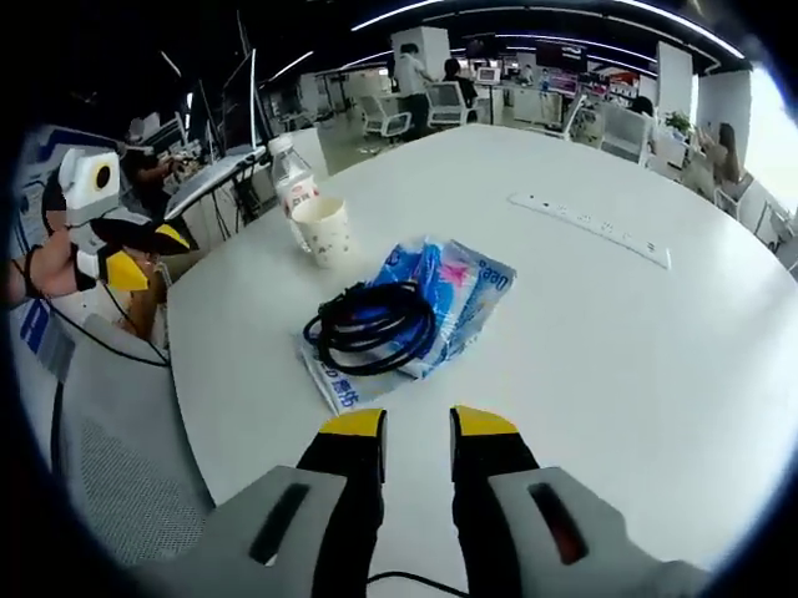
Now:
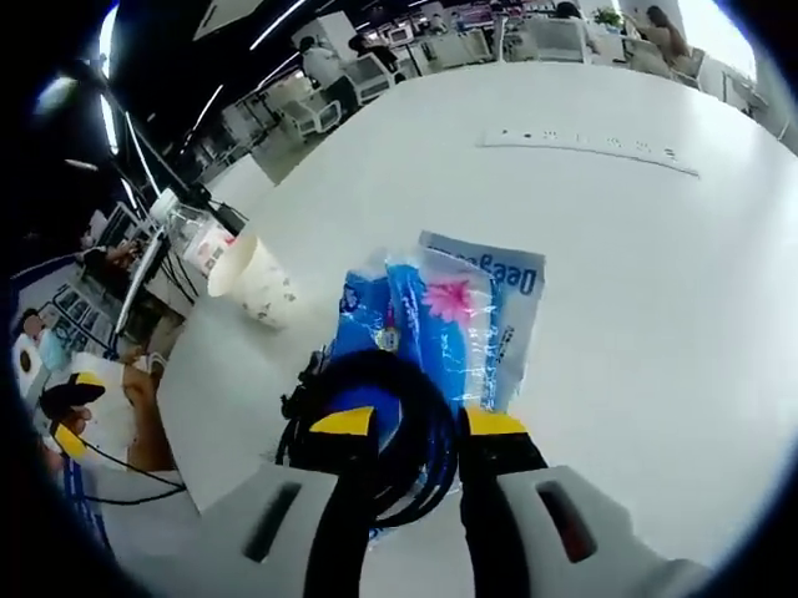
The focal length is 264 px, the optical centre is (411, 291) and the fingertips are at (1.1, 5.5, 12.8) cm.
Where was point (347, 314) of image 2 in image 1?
[387, 266]
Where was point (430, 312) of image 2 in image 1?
[439, 276]
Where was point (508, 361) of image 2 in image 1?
[474, 322]
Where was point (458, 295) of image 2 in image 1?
[458, 274]
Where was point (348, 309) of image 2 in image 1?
[390, 264]
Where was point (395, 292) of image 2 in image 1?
[424, 259]
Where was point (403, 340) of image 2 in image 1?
[420, 284]
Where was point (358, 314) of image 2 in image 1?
[395, 268]
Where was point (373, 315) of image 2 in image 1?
[404, 271]
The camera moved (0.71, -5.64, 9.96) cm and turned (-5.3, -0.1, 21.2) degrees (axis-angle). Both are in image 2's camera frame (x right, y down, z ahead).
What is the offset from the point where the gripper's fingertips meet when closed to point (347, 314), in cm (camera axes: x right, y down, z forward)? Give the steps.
Same point in image 1: (387, 266)
Lens distortion: small
Corrected for the turn = (387, 266) rotated by (5.3, 0.1, -21.2) degrees = (375, 252)
Parallax in y = 252 - 314 = -62 px
Pixels from centre = 252 - 291 = -39 px
Depth = (focal length × move down - pixels from centre × move ahead) / parallax = (264 × (-5.64) - (-39) × 9.96) / (-62) = (-1488.96 - (-388.44)) / (-62) = -1100.52 / (-62) = 17.8 cm
Right of the camera = (x - centre x) × depth / focal length = (347 - 411) × 17.8 / 264 = -4.3 cm
Down from the camera = (y - centre y) × depth / focal length = (314 - 291) × 17.8 / 264 = 1.6 cm
Offset = (right, down, depth) - fingertips = (-4.3, 1.6, 17.8) - (1.1, 5.5, 12.8) = (-5.4, -3.9, 5.0) cm
Between the fingers? no
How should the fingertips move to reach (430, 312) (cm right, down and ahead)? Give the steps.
Same point in image 1: (439, 276)
Lens distortion: small
Corrected for the turn = (439, 276) rotated by (5.3, 0.1, -21.2) degrees = (428, 243)
Parallax in y = 243 - 312 = -69 px
Pixels from centre = 243 - 291 = -48 px
Depth = (focal length × move down - pixels from centre × move ahead) / parallax = (264 × (-5.64) - (-48) × 9.96) / (-69) = (-1488.96 - (-478.08)) / (-69) = -1010.88 / (-69) = 14.7 cm
Right of the camera = (x - centre x) × depth / focal length = (430 - 411) × 14.7 / 264 = 1.1 cm
Down from the camera = (y - centre y) × depth / focal length = (312 - 291) × 14.7 / 264 = 1.2 cm
Offset = (right, down, depth) - fingertips = (1.1, 1.2, 14.7) - (1.1, 5.5, 12.8) = (0.0, -4.3, 1.9) cm
Between the fingers? no
